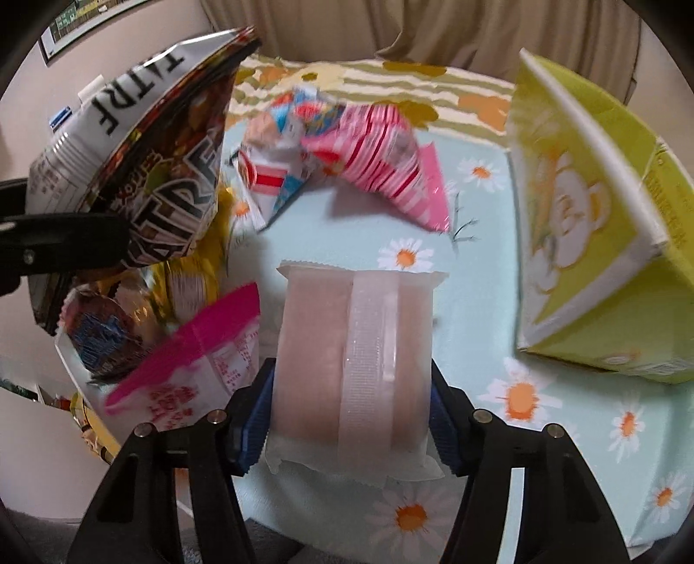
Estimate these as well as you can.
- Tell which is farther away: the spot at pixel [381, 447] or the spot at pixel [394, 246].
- The spot at pixel [394, 246].
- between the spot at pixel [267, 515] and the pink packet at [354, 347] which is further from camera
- The spot at pixel [267, 515].
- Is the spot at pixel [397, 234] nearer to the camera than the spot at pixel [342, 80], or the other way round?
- The spot at pixel [397, 234].
